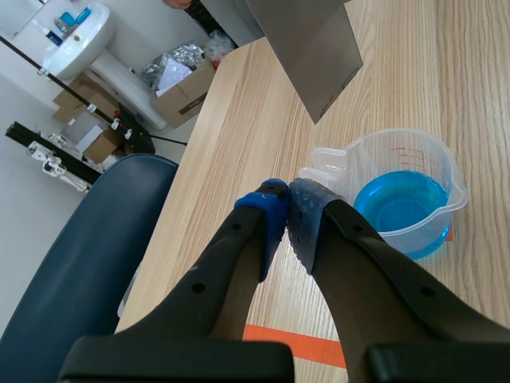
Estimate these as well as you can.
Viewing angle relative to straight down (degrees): 46
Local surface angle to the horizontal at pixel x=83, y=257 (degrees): 54
